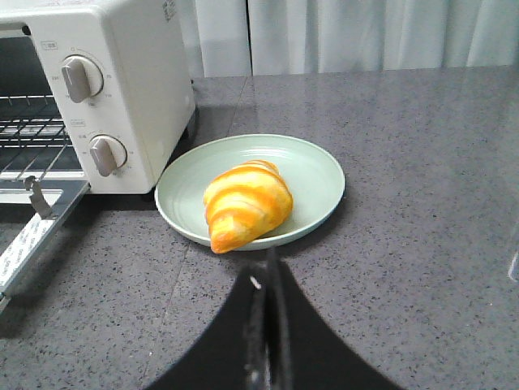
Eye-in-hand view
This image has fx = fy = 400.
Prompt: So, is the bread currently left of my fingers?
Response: yes

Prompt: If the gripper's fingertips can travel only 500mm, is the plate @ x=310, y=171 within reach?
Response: yes

